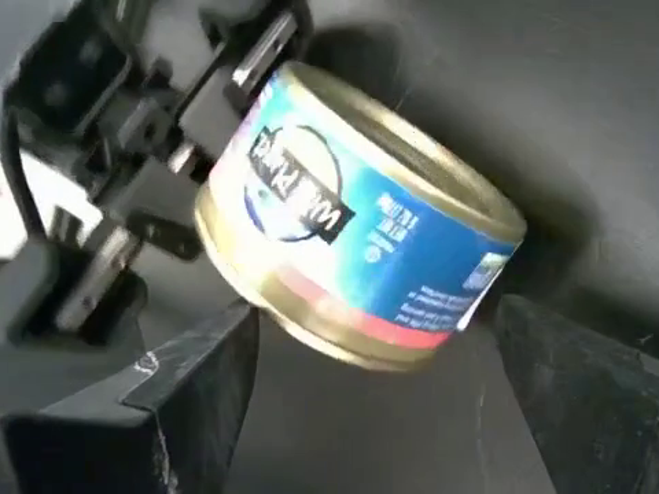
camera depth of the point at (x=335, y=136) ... 9.2 cm
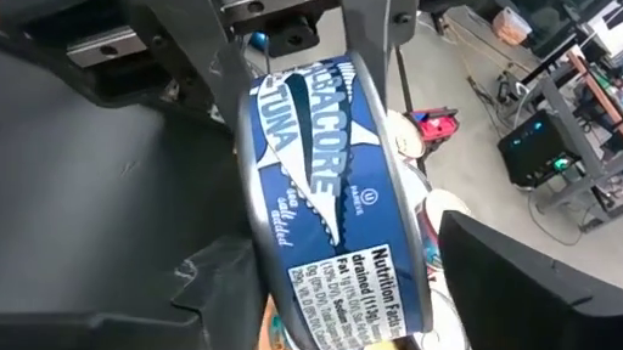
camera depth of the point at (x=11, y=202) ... 46.8 cm
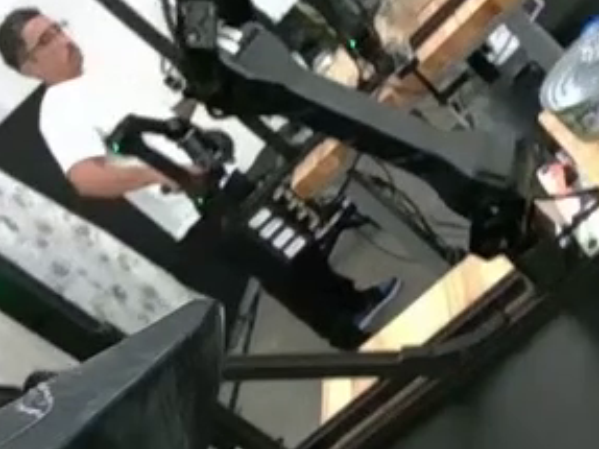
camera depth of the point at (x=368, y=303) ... 209.2 cm
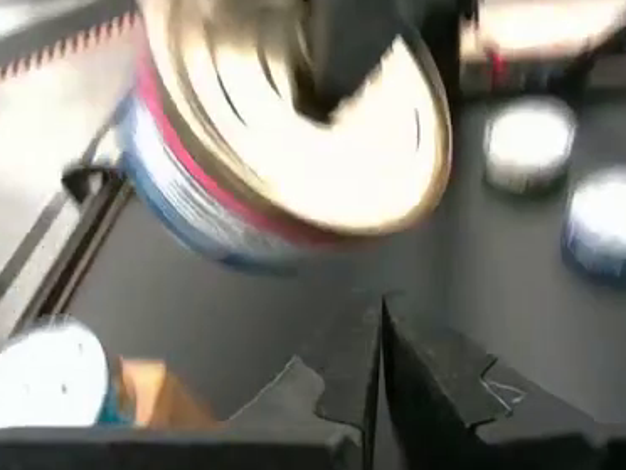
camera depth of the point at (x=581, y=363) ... 41.0 cm
